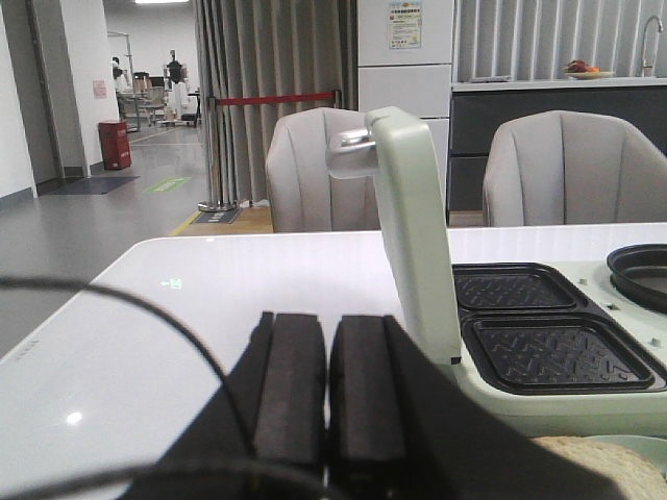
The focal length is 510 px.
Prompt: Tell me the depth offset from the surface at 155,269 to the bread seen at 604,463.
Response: -42.5cm

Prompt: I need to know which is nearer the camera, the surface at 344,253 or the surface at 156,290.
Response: the surface at 156,290

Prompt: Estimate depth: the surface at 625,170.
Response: 131.7cm

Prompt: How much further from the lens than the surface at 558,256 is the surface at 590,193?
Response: 59.1cm

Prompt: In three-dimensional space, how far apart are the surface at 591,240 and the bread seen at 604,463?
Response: 55.9cm

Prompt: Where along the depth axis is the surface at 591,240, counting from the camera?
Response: 83.6cm

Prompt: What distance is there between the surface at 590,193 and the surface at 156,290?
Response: 114.3cm

